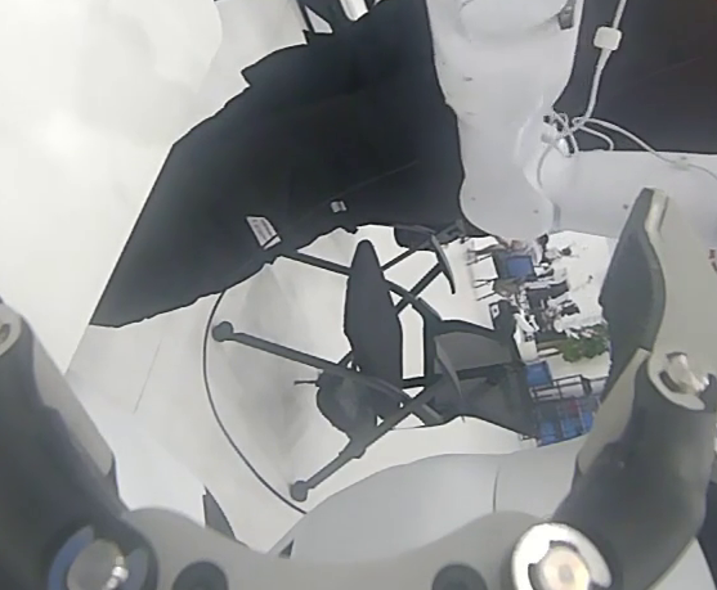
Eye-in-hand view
**Can you estimate how far the spot at <661, 224> is from the spot at <349, 203>, in inches? Roughly is fine. Write numbers in words.**
Thirty inches.

**Please give distance of the spot at <640, 528> from the spot at <273, 408>. In inches, please. Roughly is fine. Write numbers in words.**
Eighty-one inches.

**how far is the spot at <479, 345> from the spot at <43, 95> in real life
In inches, please. Roughly is fine. Write numbers in words.**
Seventy-seven inches.

**Tell me if the spot at <273, 408> is beyond 200 inches from the camera. (yes/no)**
No.

**Checking: how far is the spot at <349, 203> from my camera right now, in inches? Roughly is fine. Write numbers in words.**
Thirty-four inches.

**which one is more distant the spot at <479, 345> or the spot at <661, 224>**
The spot at <479, 345>.

